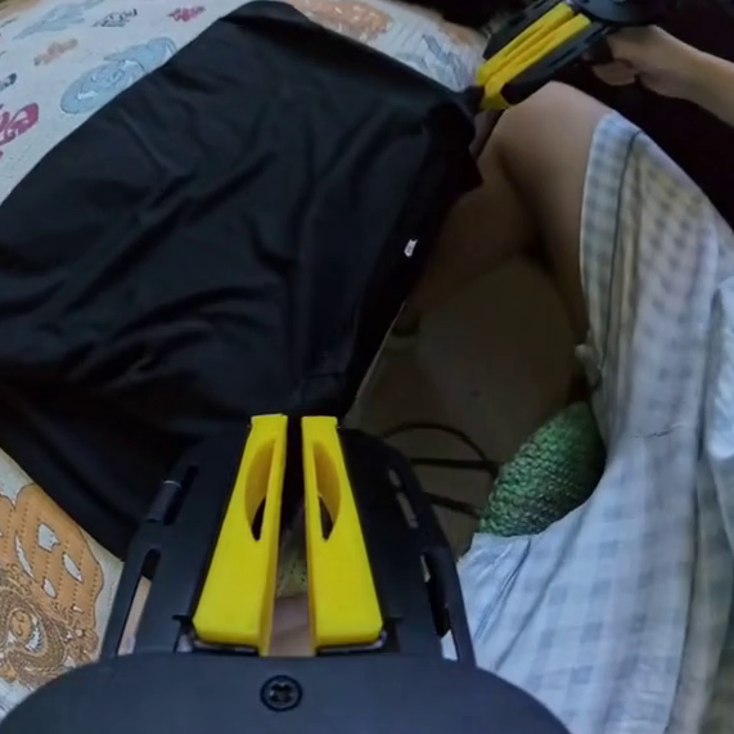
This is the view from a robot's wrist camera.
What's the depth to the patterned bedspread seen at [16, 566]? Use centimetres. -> ~17.6 centimeters
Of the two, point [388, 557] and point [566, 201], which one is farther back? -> point [566, 201]
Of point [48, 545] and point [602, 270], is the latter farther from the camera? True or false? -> true
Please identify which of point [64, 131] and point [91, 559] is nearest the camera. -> point [91, 559]
